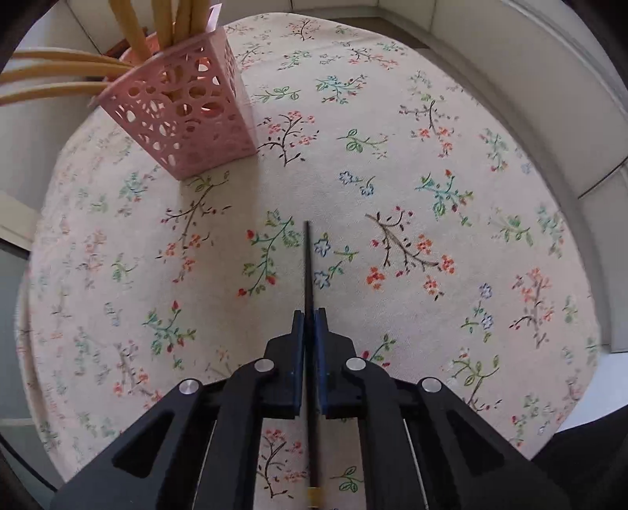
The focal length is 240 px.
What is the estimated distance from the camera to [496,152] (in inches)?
5.46

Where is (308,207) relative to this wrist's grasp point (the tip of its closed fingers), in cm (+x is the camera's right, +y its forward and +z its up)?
(-0.2, 1.0, 6.7)

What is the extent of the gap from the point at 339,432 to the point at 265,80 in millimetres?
278

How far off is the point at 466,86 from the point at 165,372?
1.189ft

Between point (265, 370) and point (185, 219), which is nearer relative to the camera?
point (265, 370)

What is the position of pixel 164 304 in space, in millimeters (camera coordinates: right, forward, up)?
(-92, 133, -29)

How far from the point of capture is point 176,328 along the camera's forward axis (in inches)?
5.05

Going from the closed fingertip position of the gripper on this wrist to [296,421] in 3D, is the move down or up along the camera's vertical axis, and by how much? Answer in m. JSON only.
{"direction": "down", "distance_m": 0.050}

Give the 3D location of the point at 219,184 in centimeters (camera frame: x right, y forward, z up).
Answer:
(-6.1, 15.1, 5.1)

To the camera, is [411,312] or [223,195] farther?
[223,195]

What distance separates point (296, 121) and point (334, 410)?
0.178 metres

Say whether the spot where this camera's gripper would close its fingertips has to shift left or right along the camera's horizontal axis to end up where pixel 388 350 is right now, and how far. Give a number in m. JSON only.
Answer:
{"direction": "right", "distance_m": 0.040}

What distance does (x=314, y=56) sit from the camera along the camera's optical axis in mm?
187

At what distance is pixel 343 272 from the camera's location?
0.128 metres

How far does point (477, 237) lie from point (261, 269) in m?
0.133

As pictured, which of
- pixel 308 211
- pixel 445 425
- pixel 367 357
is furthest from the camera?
pixel 308 211

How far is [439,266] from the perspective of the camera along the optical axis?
123mm

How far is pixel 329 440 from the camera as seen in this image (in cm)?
10.4

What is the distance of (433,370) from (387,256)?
6.9 cm

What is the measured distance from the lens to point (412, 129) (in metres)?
0.149

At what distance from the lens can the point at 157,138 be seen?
0.123 metres

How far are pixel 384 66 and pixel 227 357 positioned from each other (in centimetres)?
27.8

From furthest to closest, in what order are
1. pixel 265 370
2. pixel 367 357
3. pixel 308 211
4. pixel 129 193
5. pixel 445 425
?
pixel 129 193 → pixel 308 211 → pixel 367 357 → pixel 265 370 → pixel 445 425

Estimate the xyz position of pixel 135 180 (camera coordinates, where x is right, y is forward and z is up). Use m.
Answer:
(-0.155, 0.166, 0.071)

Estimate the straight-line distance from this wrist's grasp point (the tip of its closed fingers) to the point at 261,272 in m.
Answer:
0.041

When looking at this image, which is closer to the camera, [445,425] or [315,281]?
[445,425]

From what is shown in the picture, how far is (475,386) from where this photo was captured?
10.1cm
